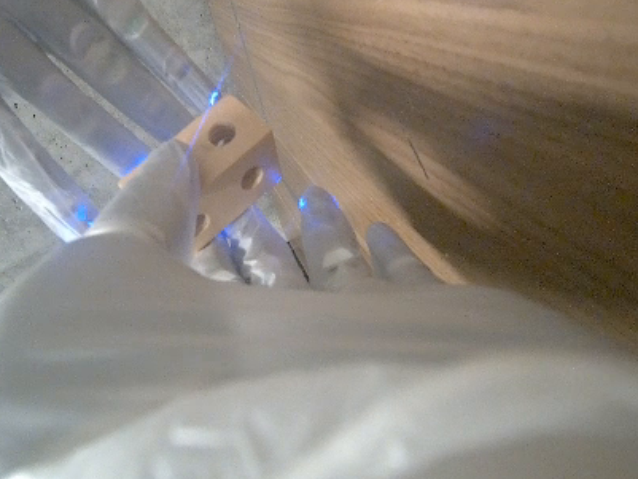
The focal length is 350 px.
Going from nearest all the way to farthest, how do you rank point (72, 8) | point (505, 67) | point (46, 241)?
point (505, 67)
point (72, 8)
point (46, 241)

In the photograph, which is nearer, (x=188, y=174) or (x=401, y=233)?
(x=188, y=174)

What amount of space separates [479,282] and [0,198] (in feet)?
2.743

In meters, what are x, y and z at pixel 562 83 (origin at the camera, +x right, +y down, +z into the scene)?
(0.064, -0.038, 0.106)

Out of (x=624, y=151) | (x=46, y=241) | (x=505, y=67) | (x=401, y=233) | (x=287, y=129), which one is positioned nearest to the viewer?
(x=624, y=151)

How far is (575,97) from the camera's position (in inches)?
4.11

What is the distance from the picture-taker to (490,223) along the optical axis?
15.4 centimetres

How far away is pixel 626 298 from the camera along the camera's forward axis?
112mm

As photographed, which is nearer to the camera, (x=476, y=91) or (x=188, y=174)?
(x=188, y=174)

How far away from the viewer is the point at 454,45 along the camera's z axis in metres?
0.136

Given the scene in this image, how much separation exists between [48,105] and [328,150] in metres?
0.207

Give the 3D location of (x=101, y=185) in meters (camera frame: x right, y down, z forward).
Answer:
(-0.462, -0.105, 0.703)

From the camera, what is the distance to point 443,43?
14.1cm

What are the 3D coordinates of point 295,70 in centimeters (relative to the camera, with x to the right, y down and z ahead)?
(-2.3, -13.2, 31.3)

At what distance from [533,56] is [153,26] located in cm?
15.1

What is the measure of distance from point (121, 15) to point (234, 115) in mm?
73

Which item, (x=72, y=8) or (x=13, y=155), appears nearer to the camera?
(x=13, y=155)

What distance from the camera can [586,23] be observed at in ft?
0.313

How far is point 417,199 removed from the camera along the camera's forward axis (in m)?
0.201

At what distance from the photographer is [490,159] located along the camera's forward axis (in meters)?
0.141

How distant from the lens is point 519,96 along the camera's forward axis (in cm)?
12.0

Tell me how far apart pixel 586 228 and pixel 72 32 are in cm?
20.4

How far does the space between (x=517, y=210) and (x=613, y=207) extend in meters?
0.033
